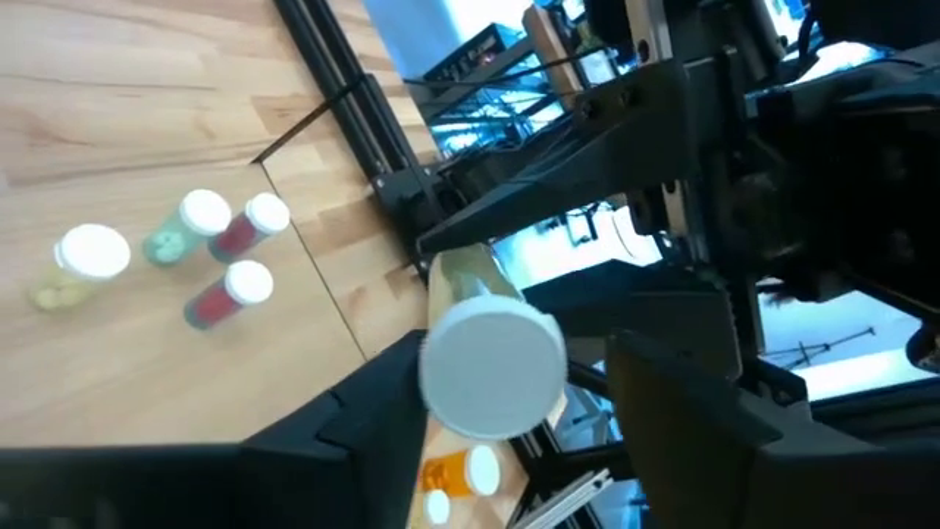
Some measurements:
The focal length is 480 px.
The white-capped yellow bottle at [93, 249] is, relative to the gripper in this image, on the left.
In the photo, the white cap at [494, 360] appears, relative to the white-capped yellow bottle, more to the right.
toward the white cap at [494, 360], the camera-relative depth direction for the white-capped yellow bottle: closer
